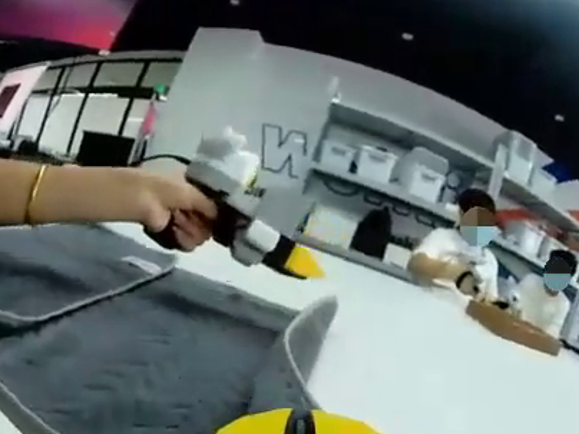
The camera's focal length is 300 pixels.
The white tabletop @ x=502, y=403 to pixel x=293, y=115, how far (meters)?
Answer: About 3.03 m.
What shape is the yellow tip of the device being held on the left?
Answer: Tapered, like a wedge
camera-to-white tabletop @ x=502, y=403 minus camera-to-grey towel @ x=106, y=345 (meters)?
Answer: Close to 0.09 m.
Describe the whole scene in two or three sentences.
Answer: A hand with a gold-coloured bracelet holds a white and black device with a yellow tip over a white table with grey cloth on it. In the background, two people in white tops are busy at the table, near a brown box-like object. Behind them are shelves holding white bins, and there is large lettering on the pale wall.
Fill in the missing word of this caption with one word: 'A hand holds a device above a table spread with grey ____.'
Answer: Fabric
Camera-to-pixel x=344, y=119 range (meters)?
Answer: Somewhere near 2.66 m.
